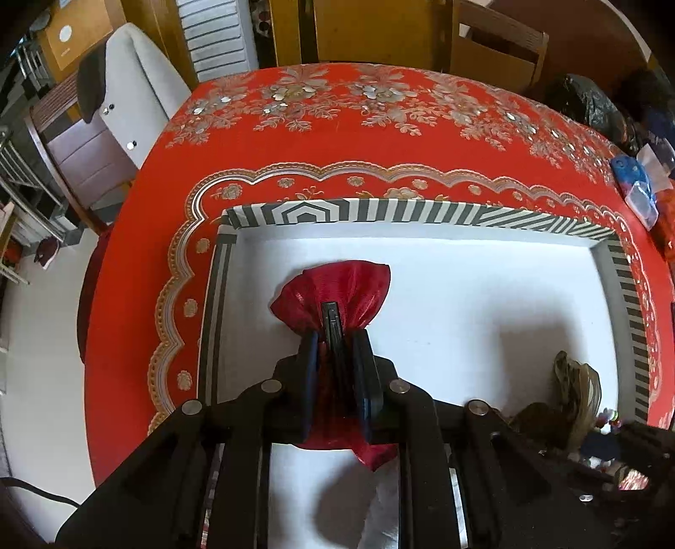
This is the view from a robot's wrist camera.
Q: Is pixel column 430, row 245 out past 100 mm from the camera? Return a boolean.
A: True
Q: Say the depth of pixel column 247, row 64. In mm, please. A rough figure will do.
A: 590 mm.
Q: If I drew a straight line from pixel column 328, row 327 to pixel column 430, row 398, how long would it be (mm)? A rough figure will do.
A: 59 mm.
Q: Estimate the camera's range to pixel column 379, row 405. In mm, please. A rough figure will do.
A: 70 mm.
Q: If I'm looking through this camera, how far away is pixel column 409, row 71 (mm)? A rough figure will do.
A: 279 mm.
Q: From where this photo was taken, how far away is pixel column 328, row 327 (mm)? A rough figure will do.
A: 117 mm.
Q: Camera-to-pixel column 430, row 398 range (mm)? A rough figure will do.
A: 70 mm.
